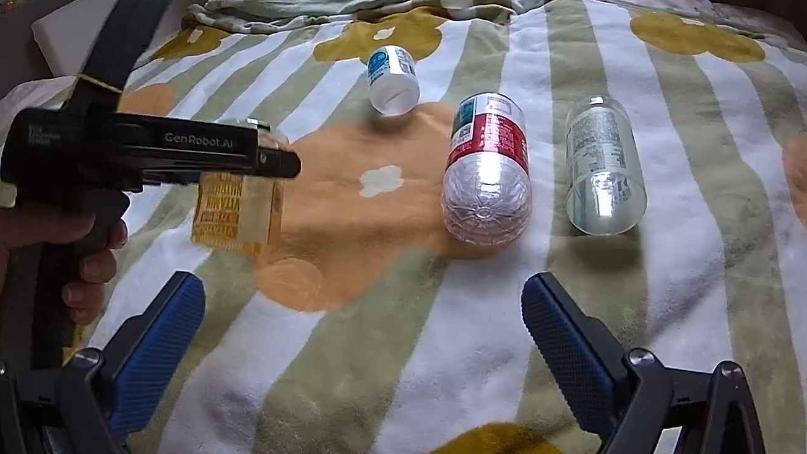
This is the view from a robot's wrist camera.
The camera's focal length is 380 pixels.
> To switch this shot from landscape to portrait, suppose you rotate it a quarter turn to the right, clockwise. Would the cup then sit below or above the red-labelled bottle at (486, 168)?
above
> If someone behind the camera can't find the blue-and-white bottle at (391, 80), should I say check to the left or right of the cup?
right
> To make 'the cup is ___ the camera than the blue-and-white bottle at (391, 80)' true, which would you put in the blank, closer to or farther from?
closer to
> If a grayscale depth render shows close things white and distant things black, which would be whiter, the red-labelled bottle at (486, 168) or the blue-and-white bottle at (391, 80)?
the red-labelled bottle
